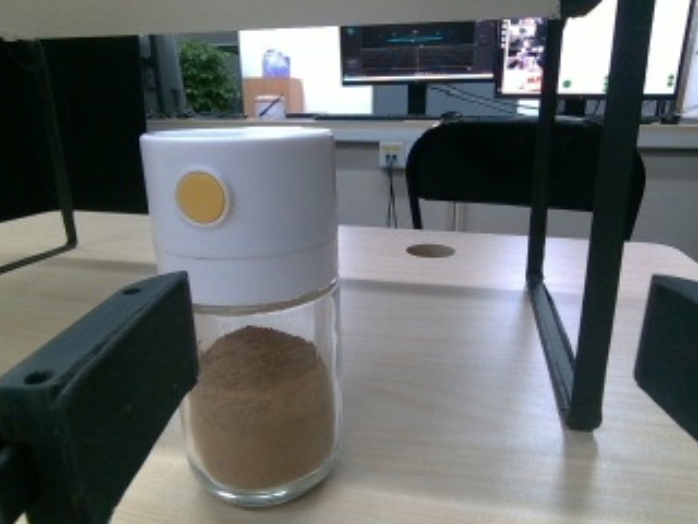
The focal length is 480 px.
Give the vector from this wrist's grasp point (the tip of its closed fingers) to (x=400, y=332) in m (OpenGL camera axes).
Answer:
(0.019, -0.040, -0.193)

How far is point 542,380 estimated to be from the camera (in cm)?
24.6

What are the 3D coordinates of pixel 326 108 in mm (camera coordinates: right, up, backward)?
(-218, 1510, -4656)

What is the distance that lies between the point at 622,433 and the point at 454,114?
1.56 meters

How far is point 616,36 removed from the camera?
0.536ft

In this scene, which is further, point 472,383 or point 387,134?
point 387,134

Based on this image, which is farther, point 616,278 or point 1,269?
point 1,269

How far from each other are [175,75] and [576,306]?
221.3cm

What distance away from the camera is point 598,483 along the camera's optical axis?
177mm

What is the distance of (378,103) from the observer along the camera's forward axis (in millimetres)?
4480

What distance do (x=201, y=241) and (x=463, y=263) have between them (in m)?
0.34

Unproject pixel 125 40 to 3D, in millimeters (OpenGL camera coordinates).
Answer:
(-640, 636, -1380)

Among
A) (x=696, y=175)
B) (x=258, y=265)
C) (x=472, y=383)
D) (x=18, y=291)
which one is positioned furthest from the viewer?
(x=696, y=175)

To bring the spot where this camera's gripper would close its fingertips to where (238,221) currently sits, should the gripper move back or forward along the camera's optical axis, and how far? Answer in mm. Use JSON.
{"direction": "forward", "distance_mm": 20}

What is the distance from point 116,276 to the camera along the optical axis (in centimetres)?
42.2

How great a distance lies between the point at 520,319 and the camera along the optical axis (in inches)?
12.52

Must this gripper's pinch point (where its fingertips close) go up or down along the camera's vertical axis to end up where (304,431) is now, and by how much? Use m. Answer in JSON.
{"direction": "down", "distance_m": 0.052}

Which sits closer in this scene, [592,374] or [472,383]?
[592,374]

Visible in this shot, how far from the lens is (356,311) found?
34.0 cm

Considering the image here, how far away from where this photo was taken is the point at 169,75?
2.11 m

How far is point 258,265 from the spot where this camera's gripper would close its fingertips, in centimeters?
4.8

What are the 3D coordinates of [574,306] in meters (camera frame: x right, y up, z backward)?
(0.166, -0.033, -0.339)

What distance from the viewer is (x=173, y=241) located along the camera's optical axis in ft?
0.46

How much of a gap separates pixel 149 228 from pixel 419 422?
0.48 metres

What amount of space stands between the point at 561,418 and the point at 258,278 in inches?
6.39

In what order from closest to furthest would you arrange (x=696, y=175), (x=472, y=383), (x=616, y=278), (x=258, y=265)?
(x=258, y=265) → (x=616, y=278) → (x=472, y=383) → (x=696, y=175)

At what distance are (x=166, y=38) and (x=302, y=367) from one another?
230.8 centimetres
